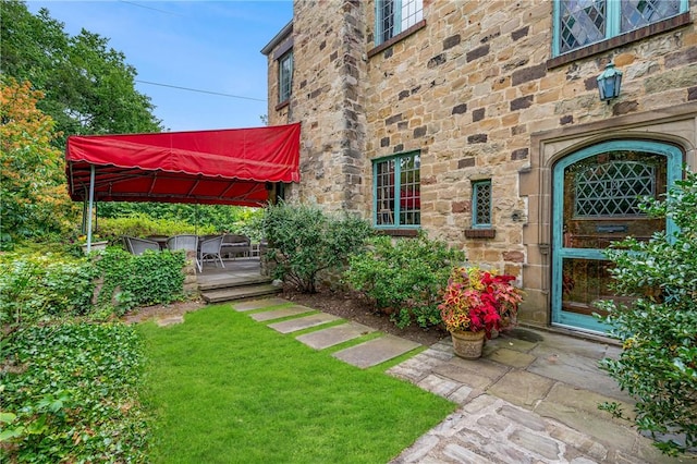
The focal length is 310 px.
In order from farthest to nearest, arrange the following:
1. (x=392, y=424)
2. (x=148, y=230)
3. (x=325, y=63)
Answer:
(x=148, y=230) > (x=325, y=63) > (x=392, y=424)

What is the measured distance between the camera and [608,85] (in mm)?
3662

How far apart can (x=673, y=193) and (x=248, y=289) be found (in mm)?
6456

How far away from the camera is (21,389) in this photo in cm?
255

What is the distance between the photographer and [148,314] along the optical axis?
521cm

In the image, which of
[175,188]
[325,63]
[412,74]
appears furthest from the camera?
[175,188]

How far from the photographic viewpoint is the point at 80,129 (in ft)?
49.7

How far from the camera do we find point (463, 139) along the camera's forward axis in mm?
5191

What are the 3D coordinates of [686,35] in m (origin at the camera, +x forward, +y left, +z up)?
(3.29, -3.58, 2.08)

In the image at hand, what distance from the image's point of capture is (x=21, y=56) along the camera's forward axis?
524 inches

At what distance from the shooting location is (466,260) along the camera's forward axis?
510 centimetres

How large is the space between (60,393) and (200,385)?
1.03 metres

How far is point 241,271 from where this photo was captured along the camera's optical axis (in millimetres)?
8570

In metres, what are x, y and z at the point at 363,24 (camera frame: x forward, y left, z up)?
(6.77, -0.32, 4.51)

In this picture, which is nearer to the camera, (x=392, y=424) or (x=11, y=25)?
(x=392, y=424)

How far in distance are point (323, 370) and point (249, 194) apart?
7.71 meters

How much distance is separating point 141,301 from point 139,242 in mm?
2241

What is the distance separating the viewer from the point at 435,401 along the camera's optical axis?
2.62 m

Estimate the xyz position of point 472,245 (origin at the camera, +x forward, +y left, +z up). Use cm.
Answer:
(505, -200, -22)

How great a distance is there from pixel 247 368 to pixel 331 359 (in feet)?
2.95

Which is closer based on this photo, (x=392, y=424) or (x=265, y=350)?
(x=392, y=424)

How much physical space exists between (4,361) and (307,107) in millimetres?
6596

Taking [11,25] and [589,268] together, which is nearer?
[589,268]
